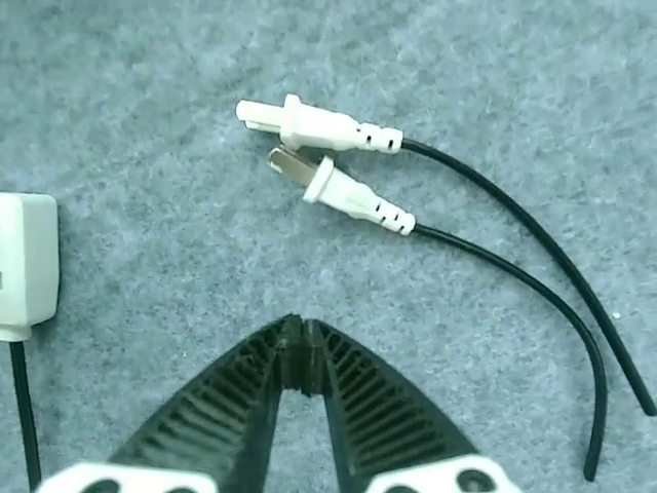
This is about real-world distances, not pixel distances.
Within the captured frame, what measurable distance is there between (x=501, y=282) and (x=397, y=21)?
0.309 feet

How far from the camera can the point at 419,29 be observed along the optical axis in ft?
0.496

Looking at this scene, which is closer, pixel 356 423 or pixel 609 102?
pixel 356 423

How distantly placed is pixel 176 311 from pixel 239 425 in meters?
0.096

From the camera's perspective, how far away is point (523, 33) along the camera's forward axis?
14.8 centimetres

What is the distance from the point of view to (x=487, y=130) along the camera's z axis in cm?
15.3

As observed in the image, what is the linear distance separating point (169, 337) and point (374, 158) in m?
0.102

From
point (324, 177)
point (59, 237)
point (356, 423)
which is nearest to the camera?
point (356, 423)

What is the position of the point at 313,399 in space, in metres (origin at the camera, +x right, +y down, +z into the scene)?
(-0.010, 0.056, 0.173)

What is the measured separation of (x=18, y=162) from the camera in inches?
6.82

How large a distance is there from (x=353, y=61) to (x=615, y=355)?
0.433 ft

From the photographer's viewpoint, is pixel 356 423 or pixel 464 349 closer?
pixel 356 423

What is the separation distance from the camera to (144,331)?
17.8 cm

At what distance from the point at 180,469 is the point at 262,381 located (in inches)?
1.04

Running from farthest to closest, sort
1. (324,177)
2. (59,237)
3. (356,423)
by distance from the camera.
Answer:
(59,237) > (324,177) > (356,423)

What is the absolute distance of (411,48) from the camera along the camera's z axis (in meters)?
0.152

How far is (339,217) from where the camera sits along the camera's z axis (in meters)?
0.163

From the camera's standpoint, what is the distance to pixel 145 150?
0.167 meters

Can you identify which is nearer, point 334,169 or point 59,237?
point 334,169

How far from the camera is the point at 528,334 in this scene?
0.162 meters

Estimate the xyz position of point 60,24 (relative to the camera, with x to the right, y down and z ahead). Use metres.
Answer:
(-0.099, -0.079, 0.164)

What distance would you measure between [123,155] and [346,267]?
9.0 centimetres

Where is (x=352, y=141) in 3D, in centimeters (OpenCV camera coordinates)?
(0.4, -3.4, 14.7)
